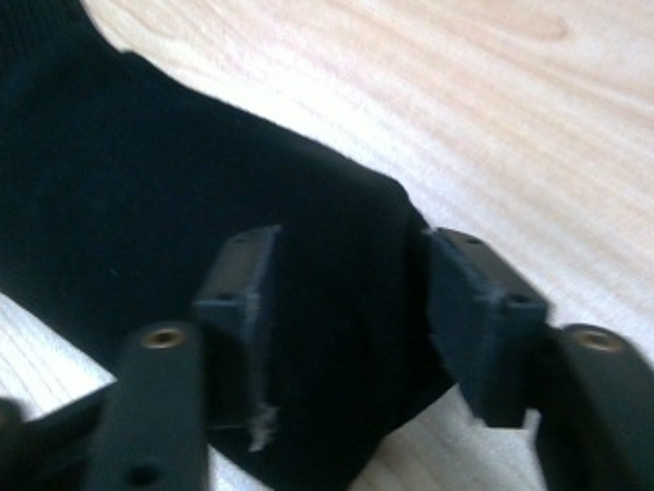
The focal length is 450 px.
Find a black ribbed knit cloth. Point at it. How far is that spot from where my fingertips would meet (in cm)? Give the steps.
Where the fingertips would meet: at (343, 271), depth ≈ 11.2 cm
Black ribbed knit cloth: at (74, 176), depth ≈ 13.2 cm
Ahead = object depth - fingertip depth = 13.2 - 11.2 = 2.0 cm
Right of the fingertips ≈ -7.8 cm
Down from the fingertips ≈ -2.7 cm
Total distance = √(ahead² + right² + down²) = √(2.0² + (-7.8)² + (-2.7)²) = 8.5 cm
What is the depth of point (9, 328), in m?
0.13
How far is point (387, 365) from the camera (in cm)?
9.7
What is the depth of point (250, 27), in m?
0.17
